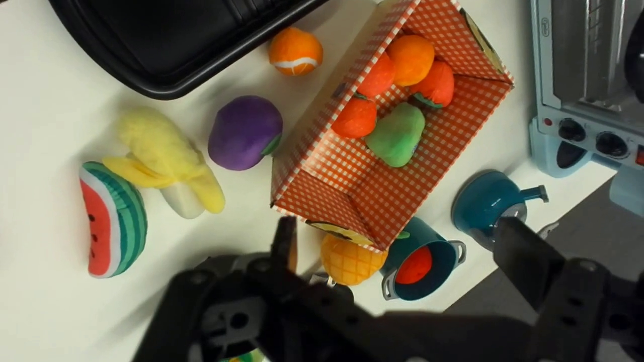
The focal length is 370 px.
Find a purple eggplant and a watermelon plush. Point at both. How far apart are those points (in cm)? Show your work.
Purple eggplant: pixel (246, 131), depth ≈ 36.7 cm
Watermelon plush: pixel (113, 221), depth ≈ 36.7 cm
Difference across the image ≈ 15.9 cm
Depth difference = 36.7 - 36.7 = 0.0 cm
Distance = √(difference across the image² + depth difference²) = √(15.9² + 0.0²) = 15.9 cm
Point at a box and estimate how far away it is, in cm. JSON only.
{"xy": [445, 136], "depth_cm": 46.6}
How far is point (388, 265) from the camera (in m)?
0.539
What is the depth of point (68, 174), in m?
0.372
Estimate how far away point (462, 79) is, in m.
0.473
